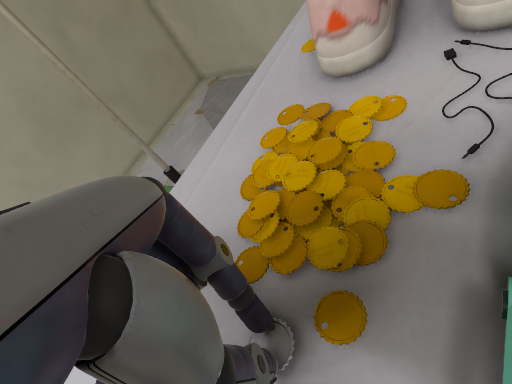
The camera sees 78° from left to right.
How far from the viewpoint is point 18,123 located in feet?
4.948

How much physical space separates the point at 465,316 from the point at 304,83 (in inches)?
10.30

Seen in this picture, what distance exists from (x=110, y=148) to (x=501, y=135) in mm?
1939

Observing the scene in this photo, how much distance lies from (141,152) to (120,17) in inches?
30.13

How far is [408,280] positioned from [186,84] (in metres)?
2.228

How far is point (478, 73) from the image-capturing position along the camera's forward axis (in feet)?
0.761

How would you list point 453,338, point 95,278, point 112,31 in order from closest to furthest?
point 95,278 → point 453,338 → point 112,31

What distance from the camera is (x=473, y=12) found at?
0.249 meters

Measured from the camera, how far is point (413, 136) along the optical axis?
0.226 metres

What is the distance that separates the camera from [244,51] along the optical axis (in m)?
1.871

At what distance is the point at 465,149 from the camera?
0.200m

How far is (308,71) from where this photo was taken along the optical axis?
1.147 feet

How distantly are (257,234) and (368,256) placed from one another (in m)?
0.083

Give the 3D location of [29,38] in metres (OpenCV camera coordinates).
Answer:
(-0.583, -0.395, 0.820)

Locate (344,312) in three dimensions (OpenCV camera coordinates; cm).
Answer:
(4.9, 6.6, 17.5)

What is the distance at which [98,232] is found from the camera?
0.080m

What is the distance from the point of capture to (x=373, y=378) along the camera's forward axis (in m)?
0.151

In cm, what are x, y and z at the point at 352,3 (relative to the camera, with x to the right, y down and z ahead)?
(8.1, -15.9, 26.9)

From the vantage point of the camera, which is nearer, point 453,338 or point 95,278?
point 95,278

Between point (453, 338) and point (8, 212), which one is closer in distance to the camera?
point (8, 212)

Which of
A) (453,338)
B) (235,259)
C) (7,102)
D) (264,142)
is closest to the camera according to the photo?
(453,338)

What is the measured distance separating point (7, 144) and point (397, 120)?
1.784 meters

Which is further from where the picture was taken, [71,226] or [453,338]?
[453,338]
